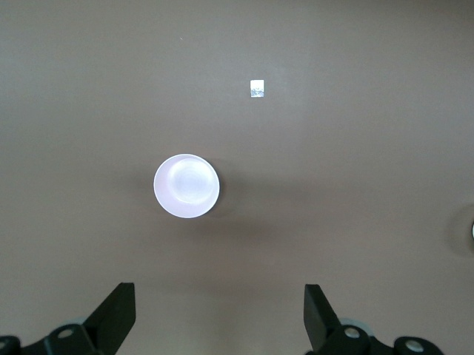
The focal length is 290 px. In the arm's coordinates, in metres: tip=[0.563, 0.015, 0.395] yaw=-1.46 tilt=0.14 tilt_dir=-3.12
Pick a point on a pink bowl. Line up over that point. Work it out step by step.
Pink bowl: at (186, 186)
Where the gripper would land: (236, 166)
Offset right in the image ≈ -0.101 m
Offset up in the image ≈ -0.037 m
Image right, in the arm's axes = (cos(yaw), sin(yaw)) = (cos(-1.46), sin(-1.46)) = (0.111, -0.994)
Image up, in the arm's axes = (-sin(yaw), cos(yaw)) = (0.994, 0.111)
Move = offset right · image right + offset up · image up = -0.101 · (0.111, -0.994) + (-0.037) · (0.994, 0.111) = (-0.048, 0.096) m
Goal = tip + move = (0.563, 0.015) + (-0.048, 0.096) = (0.515, 0.111) m
Distance to move = √((-0.048)² + 0.096²) = 0.107 m
Lined up before the move (within 0.02 m)? 0.107 ≥ 0.02, so no
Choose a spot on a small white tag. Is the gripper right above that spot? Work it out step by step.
Small white tag: at (256, 89)
Where the gripper would land: (236, 166)
Offset right in the image ≈ 0.041 m
Offset up in the image ≈ 0.144 m
Image right, in the arm's axes = (cos(yaw), sin(yaw)) = (cos(-1.46), sin(-1.46)) = (0.111, -0.994)
Image up, in the arm's axes = (-sin(yaw), cos(yaw)) = (0.994, 0.111)
Move = offset right · image right + offset up · image up = 0.041 · (0.111, -0.994) + 0.144 · (0.994, 0.111) = (0.148, -0.025) m
Goal = tip + move = (0.563, 0.015) + (0.148, -0.025) = (0.711, -0.010) m
Distance to move = √(0.148² + (-0.025)²) = 0.150 m
Lined up (within 0.02 m)? 0.150 ≥ 0.02, so no
